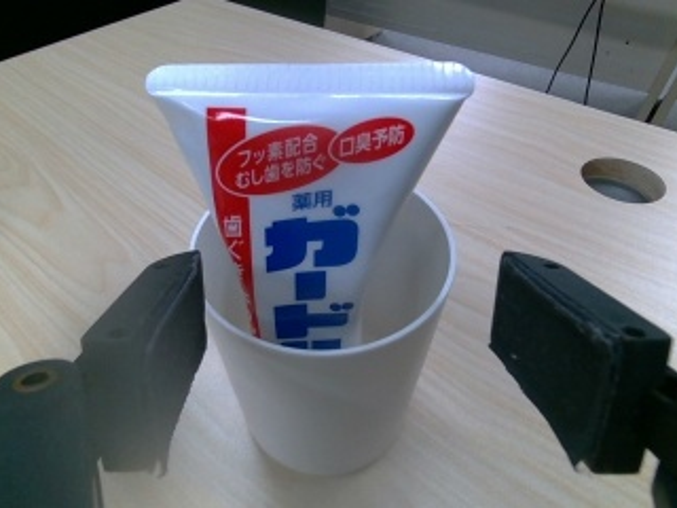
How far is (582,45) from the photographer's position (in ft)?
4.101

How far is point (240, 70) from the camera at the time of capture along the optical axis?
8.8 centimetres

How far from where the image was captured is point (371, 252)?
100 millimetres

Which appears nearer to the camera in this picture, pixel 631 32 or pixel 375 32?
pixel 631 32

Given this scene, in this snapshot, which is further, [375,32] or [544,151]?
[375,32]

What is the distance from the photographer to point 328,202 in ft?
0.302

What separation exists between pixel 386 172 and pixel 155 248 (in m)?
0.212

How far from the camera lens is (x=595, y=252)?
10.52 inches

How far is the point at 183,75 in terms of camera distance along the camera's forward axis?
87 millimetres

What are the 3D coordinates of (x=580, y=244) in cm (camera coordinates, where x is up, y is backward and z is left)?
(0.5, -27.2, -13.8)

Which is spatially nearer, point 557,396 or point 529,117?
point 557,396

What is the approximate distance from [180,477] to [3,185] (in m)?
0.260

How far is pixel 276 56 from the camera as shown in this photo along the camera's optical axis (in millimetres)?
460

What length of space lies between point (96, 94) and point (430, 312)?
0.411m

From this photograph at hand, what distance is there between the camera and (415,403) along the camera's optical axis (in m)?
0.202

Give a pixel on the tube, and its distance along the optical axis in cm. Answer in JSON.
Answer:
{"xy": [326, 202], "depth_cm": 9.2}

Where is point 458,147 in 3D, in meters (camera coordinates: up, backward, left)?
(0.078, -0.342, -0.086)

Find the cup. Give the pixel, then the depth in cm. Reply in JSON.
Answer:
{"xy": [337, 390], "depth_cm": 12.3}

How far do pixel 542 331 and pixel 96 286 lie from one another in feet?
0.769
